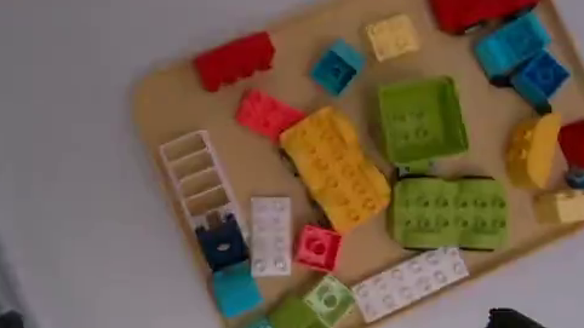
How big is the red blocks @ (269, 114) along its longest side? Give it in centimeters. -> That's around 5 cm.
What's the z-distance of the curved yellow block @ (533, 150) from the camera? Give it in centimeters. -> 38 cm.
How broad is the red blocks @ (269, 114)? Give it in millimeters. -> roughly 33 mm
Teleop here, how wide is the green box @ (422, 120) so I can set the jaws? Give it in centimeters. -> About 7 cm across.
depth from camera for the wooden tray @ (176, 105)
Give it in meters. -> About 0.40 m.
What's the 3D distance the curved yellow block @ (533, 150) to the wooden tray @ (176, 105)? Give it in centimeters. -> Looks like 30 cm.
